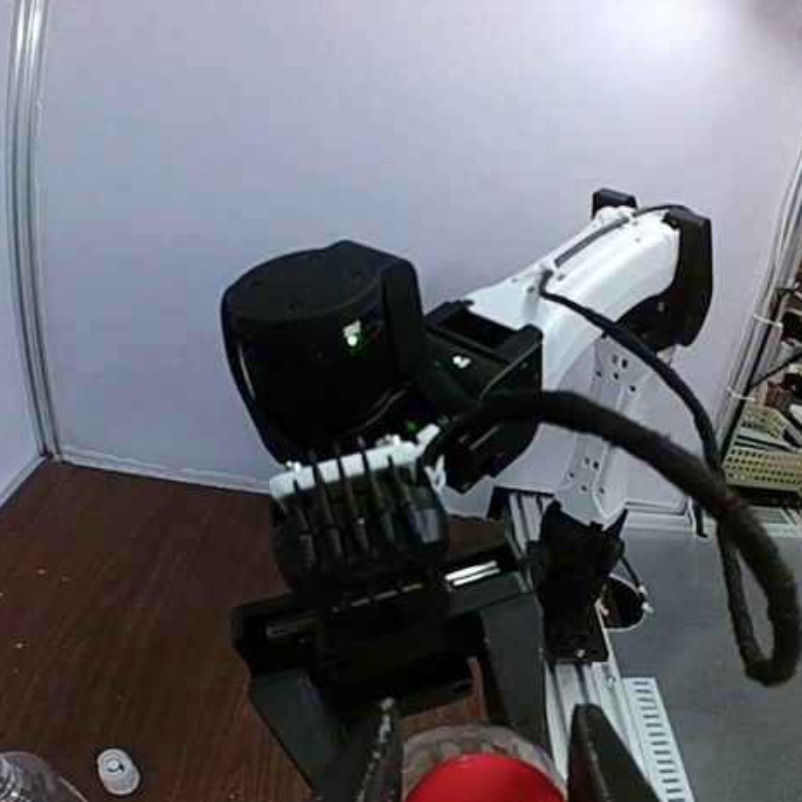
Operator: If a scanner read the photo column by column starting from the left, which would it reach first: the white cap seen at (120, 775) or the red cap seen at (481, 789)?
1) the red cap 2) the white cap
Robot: 2)
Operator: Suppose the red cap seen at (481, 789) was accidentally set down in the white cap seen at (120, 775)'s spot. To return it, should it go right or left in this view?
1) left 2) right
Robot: 2)
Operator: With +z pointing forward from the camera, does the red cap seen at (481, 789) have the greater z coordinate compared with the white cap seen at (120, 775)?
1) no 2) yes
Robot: 1)
